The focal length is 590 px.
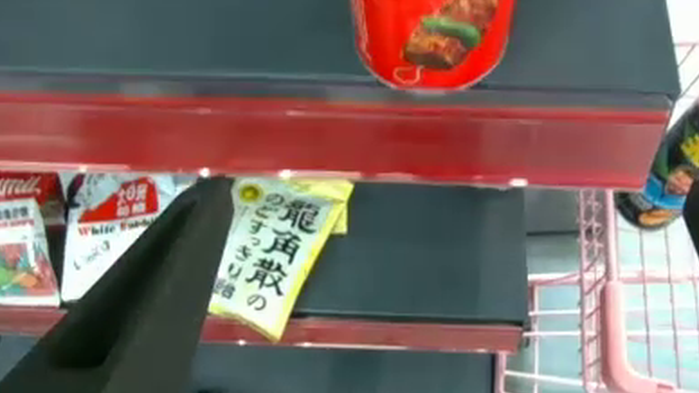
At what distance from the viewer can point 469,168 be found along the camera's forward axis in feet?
0.872

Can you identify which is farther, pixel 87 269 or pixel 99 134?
pixel 87 269

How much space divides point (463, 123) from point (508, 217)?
434 millimetres

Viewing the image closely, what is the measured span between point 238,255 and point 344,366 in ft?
1.375

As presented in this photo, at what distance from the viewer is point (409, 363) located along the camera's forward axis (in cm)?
97.8

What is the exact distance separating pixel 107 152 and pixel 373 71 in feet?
0.437

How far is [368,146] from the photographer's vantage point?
0.265 metres

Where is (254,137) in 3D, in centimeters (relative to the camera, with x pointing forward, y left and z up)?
(27.1, 4.2, 2.6)

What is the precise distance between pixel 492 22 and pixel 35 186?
62.1cm

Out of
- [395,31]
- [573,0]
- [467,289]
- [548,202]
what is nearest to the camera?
[395,31]

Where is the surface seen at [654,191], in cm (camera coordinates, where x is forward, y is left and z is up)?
(49.3, -26.6, 0.4)

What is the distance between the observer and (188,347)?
102mm

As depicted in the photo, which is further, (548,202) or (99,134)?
(548,202)

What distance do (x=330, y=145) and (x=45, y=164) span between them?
0.455 ft

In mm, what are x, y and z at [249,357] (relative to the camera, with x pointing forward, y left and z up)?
(1018, 169, -276)

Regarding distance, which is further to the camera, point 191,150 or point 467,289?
point 467,289

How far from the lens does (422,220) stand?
2.197 ft

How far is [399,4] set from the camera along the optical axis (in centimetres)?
20.0

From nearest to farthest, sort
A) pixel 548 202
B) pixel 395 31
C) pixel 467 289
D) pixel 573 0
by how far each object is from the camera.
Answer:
pixel 395 31 → pixel 573 0 → pixel 467 289 → pixel 548 202

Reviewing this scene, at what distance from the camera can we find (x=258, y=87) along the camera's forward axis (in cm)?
25.9

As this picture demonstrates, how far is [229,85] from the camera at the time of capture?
262 millimetres

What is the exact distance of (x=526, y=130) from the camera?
0.249 metres

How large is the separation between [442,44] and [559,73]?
0.202ft
